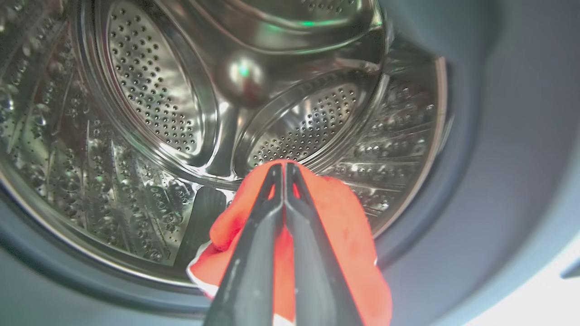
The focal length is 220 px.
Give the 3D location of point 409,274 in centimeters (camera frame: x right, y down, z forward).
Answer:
(9.8, 9.4, 17.8)

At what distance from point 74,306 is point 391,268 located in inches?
10.05

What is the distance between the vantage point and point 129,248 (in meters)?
0.237

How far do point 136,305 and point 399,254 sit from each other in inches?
9.50

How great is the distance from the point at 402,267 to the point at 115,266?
0.262 metres

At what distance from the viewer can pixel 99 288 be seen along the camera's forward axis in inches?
7.28

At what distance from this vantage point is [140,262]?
234 mm

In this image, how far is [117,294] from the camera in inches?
7.64

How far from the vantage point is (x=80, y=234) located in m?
0.195

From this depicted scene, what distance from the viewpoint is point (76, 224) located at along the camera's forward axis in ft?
0.644

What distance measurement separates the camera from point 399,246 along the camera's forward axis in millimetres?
195

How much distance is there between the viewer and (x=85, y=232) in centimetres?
20.2

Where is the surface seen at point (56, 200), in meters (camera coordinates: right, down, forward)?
(-0.199, 0.037, 0.184)

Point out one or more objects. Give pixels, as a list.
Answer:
- red garment [335, 226]
- steel drum [154, 99]
